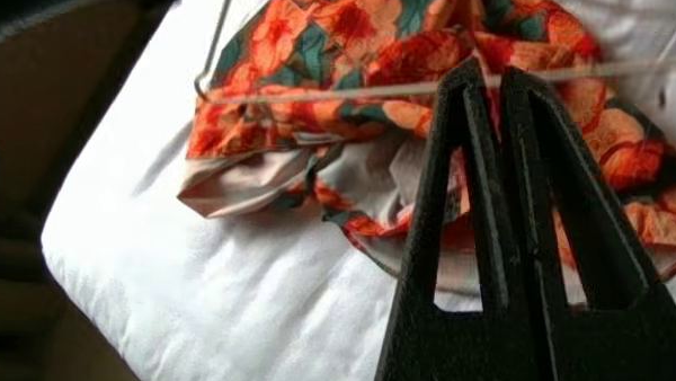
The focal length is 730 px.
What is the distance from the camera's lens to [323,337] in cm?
72.9

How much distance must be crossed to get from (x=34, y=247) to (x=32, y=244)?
1.0 centimetres

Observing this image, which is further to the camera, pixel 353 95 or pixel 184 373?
pixel 184 373

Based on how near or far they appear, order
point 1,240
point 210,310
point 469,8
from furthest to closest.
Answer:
1. point 1,240
2. point 210,310
3. point 469,8

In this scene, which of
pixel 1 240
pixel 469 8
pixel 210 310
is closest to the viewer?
pixel 469 8

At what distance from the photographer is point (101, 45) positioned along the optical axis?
1.81m

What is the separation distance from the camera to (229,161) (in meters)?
0.79

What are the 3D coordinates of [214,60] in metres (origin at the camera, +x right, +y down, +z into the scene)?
(-0.143, -0.154, 0.869)

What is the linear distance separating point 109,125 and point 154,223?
16.4 centimetres

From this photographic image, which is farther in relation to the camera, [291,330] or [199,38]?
[199,38]

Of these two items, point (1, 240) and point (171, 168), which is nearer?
point (171, 168)

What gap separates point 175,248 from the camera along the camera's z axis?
851mm

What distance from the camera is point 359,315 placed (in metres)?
0.71

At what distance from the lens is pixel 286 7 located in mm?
783

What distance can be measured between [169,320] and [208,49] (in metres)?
0.31

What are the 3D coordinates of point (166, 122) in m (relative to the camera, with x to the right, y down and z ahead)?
(-0.202, -0.083, 0.900)

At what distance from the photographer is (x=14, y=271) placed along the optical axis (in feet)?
5.63

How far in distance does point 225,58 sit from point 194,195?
0.16 metres

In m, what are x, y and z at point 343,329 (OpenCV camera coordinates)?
(0.007, 0.132, 0.719)

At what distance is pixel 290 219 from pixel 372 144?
13.4 cm

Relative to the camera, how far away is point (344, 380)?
708 mm

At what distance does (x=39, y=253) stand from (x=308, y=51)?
124.7cm

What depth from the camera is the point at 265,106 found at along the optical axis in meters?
0.75
